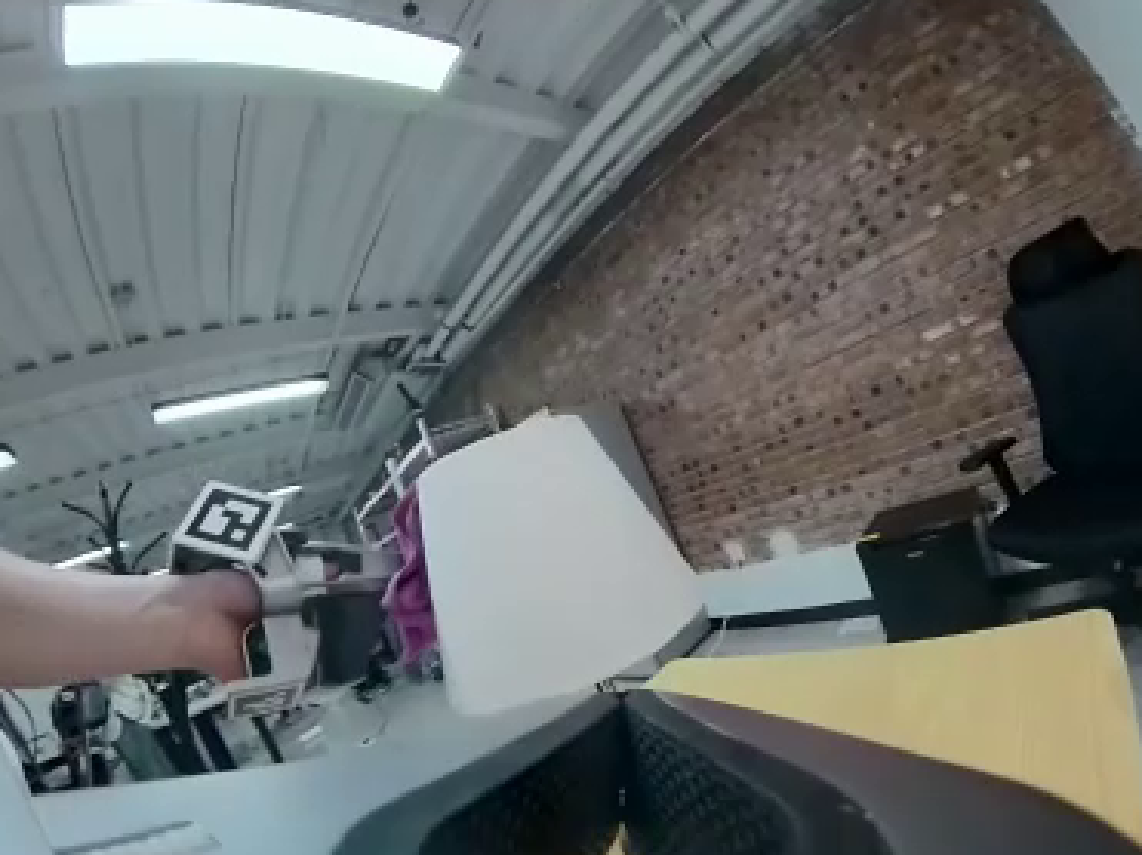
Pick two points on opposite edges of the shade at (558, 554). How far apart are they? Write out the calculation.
True size ~ 16.3 cm
Endpoints: (435, 607), (650, 516)
Size in the image = sqrt((650 - 435)**2 + (607 - 516)**2) = 233 px
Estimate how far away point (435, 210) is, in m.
2.375
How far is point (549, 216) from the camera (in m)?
2.328
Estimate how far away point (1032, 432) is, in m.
1.380
